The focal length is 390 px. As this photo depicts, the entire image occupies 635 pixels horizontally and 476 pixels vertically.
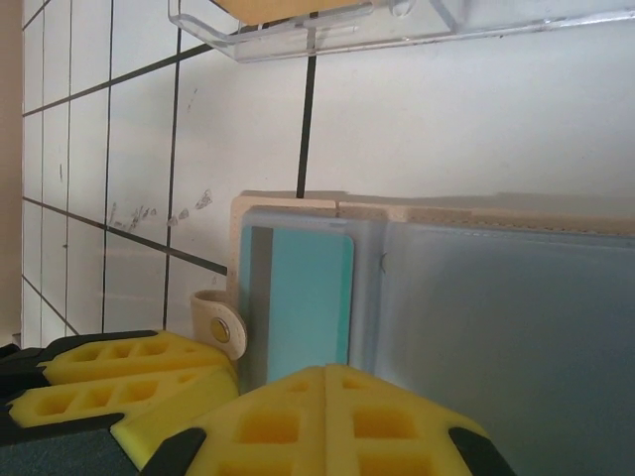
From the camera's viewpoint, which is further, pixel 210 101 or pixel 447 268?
pixel 210 101

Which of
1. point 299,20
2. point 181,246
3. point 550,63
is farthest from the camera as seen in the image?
point 181,246

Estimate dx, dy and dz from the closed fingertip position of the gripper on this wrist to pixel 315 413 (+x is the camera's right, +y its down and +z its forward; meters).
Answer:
(-0.002, -0.005, -0.025)

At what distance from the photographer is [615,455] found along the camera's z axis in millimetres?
75

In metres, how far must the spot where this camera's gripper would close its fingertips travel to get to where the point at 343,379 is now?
0.013

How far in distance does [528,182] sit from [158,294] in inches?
7.74

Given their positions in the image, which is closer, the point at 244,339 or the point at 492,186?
the point at 492,186

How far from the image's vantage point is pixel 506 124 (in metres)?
0.090

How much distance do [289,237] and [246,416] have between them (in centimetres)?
7.1

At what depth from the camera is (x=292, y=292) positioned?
0.428 feet

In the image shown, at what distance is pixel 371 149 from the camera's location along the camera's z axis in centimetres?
11.7

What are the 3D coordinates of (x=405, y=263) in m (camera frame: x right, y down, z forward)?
(0.024, 0.006, 0.105)

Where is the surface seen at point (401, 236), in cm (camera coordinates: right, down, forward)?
(2.3, -0.2, 10.7)

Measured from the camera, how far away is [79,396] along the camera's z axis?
0.118 metres

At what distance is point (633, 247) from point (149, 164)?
0.733ft

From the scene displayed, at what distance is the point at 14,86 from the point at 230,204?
49.5cm

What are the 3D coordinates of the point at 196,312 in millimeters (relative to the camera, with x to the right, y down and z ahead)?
(-47, 28, 154)

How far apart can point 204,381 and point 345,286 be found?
0.183 ft

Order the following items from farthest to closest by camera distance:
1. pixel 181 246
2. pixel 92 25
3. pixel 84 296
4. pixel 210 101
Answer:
1. pixel 84 296
2. pixel 92 25
3. pixel 181 246
4. pixel 210 101

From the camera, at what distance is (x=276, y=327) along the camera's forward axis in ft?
0.448

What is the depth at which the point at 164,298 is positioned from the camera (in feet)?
0.707

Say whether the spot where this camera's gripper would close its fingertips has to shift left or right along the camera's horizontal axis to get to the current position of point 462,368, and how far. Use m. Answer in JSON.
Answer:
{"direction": "right", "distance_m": 0.034}

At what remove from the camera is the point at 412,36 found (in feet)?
0.345

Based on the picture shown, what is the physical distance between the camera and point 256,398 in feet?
0.242

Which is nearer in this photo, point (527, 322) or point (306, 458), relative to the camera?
point (306, 458)

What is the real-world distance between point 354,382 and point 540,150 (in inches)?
2.53

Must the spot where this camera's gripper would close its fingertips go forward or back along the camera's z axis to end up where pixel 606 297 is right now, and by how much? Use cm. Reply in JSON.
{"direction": "back", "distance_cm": 1.8}
